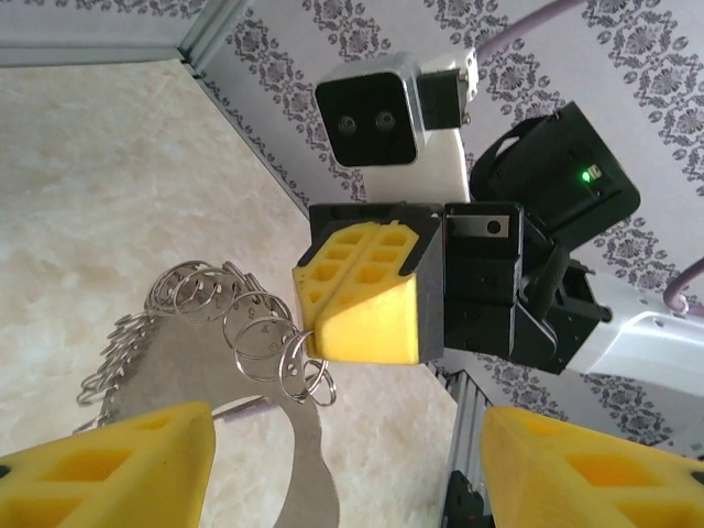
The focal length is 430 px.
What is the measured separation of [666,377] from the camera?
28.8 centimetres

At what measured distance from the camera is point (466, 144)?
63.9cm

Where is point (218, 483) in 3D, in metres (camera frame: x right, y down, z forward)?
(-0.110, 0.187, 0.372)

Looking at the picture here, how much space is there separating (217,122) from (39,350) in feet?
1.37

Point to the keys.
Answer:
(110,358)

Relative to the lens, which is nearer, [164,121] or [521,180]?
[521,180]

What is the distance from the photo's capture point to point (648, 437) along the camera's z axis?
743 mm

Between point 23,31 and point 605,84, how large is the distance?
2.236ft

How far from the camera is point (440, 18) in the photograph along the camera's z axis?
0.58 m

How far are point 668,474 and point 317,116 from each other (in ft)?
2.29

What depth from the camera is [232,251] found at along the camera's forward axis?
52.6cm

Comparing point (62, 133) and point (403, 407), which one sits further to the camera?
point (403, 407)

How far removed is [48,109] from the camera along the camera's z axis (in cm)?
43.5

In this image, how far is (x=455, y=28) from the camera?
1.903 feet

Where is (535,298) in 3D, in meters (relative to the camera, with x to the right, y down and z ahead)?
(0.113, 0.018, 0.256)

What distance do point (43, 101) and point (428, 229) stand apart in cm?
45.6

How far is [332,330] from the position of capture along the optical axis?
0.14 meters

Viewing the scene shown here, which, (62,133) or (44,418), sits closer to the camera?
(44,418)
